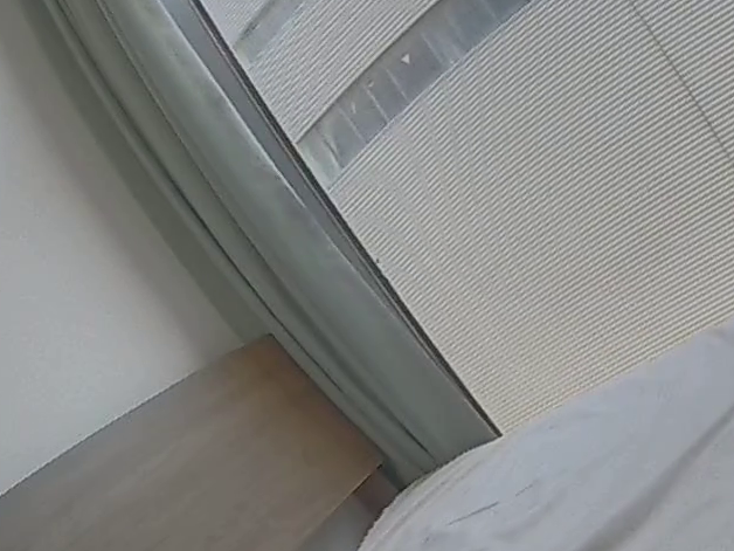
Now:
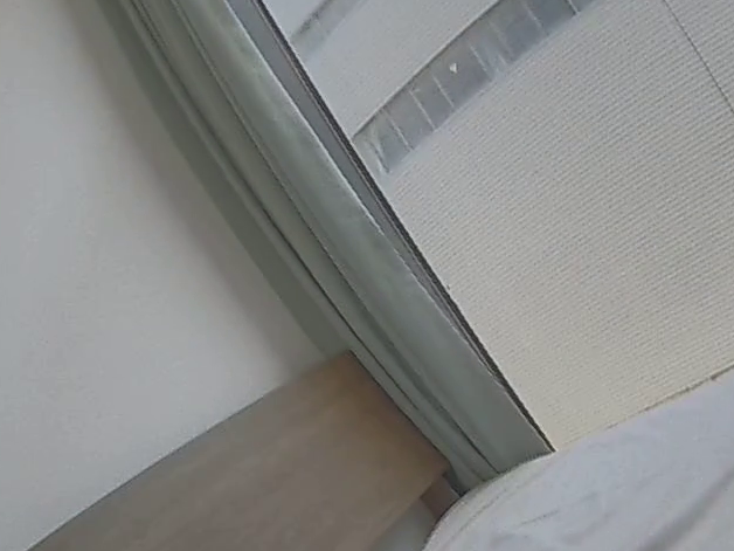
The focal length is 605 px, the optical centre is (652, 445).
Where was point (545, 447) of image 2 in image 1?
[491, 433]
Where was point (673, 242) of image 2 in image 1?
[625, 196]
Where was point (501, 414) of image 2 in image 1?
[441, 399]
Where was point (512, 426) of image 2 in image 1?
[453, 412]
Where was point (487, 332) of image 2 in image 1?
[422, 309]
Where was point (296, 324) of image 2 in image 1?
[212, 309]
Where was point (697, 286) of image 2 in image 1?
[653, 244]
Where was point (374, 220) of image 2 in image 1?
[291, 187]
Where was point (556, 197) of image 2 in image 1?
[493, 151]
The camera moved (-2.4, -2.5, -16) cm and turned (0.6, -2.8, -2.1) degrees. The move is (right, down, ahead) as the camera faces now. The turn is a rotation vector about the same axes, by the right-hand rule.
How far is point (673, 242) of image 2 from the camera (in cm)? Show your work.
Match in image 1: (625, 196)
Lens distortion: too large to triangulate
Depth ≈ 125.7 cm
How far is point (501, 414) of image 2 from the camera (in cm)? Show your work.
Match in image 1: (441, 399)
Lens distortion: too large to triangulate
Depth ≈ 141.7 cm
